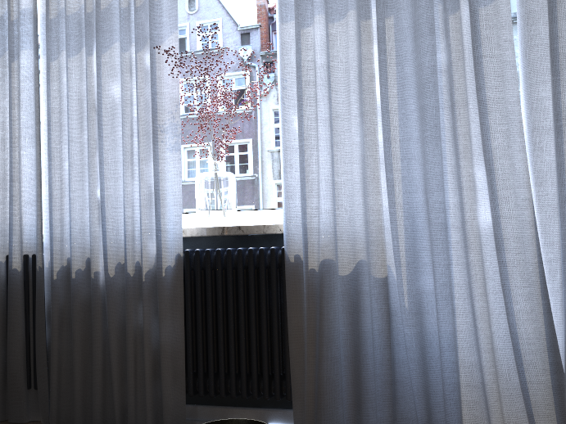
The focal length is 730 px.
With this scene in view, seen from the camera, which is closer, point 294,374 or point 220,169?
point 294,374

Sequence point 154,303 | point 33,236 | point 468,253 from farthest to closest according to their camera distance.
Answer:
1. point 33,236
2. point 154,303
3. point 468,253

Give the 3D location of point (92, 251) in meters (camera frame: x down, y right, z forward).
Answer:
(0.17, -0.80, 3.01)

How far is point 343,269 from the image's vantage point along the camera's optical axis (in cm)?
271

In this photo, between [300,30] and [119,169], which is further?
[119,169]

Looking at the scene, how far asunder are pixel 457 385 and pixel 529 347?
276 mm

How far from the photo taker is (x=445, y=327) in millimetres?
2570

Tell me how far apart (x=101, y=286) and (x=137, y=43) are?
1.02 m

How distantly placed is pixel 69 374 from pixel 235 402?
0.73m

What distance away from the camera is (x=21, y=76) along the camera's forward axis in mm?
3232

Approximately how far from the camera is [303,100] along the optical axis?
2769 millimetres

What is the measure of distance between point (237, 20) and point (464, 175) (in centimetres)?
136

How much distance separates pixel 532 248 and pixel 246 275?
1.08 m

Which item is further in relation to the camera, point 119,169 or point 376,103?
point 119,169

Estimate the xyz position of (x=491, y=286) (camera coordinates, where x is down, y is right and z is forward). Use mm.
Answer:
(262, 728, 2584)

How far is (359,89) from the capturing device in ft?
9.00

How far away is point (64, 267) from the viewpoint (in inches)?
122

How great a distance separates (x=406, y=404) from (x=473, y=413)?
9.1 inches

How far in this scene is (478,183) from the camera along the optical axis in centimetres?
261

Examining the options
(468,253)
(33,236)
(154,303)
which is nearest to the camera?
(468,253)

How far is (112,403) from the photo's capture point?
3.02m

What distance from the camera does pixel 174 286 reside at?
2.94 meters

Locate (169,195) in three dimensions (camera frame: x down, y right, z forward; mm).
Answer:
(-69, -466, 2949)
